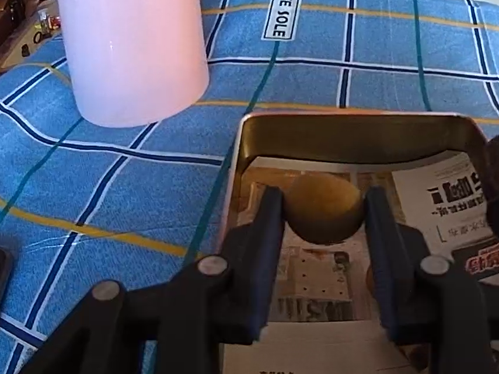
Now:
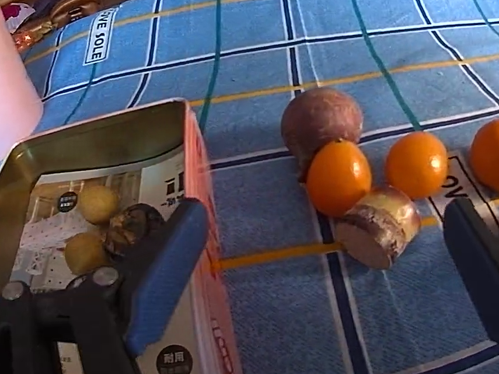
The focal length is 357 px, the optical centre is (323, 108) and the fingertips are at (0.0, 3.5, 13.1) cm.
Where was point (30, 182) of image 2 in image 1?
[245, 162]
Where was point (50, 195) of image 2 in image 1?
[272, 183]
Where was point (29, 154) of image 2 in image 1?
[260, 130]
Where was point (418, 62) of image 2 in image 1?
out of view
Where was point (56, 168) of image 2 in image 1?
[280, 152]
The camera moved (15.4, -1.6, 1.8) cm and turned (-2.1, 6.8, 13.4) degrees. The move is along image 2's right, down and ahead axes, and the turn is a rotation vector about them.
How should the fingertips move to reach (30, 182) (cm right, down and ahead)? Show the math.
Match in image 1: (245, 162)
Lens distortion: too large to triangulate
Depth ≈ 19.8 cm
Right of the camera ≈ -22.2 cm
Down from the camera ≈ 5.7 cm
Offset = (right, down, depth) − fingertips = (-22.2, 5.7, 19.8) − (0.0, 3.5, 13.1) = (-22.2, 2.2, 6.7) cm
Would the fingertips close on that exact spot? no
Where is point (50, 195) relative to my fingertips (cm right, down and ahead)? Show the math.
Match in image 1: (272, 183)
Lens distortion: too large to triangulate
Depth ≈ 19.9 cm
Right of the camera ≈ -20.0 cm
Down from the camera ≈ 6.4 cm
Offset = (right, down, depth) − fingertips = (-20.0, 6.4, 19.9) − (0.0, 3.5, 13.1) = (-20.0, 2.9, 6.8) cm
Would the fingertips close on that exact spot? no
